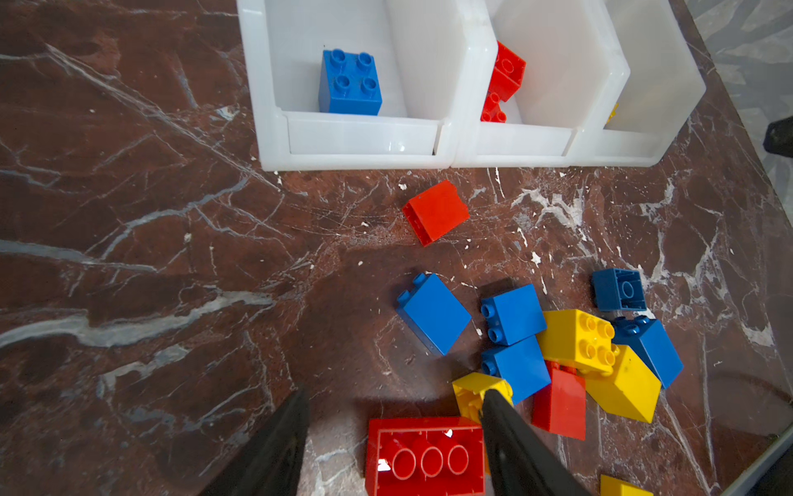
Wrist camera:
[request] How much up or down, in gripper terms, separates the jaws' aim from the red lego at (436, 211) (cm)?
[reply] About 2.0 centimetres up.
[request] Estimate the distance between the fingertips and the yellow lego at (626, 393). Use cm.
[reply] Estimated at 19.5 centimetres.
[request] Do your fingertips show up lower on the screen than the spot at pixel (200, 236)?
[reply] Yes.
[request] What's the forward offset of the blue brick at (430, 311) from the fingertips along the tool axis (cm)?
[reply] Around 7.9 centimetres to go.
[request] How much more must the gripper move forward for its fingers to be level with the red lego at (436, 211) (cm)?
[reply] Something like 12.4 centimetres.
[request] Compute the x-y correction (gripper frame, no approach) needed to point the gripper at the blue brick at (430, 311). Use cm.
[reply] Go 2.4 centimetres to the right and 2.6 centimetres down.
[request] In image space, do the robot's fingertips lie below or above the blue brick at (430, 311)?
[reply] The robot's fingertips appear below the blue brick at (430, 311) in the 2D image.
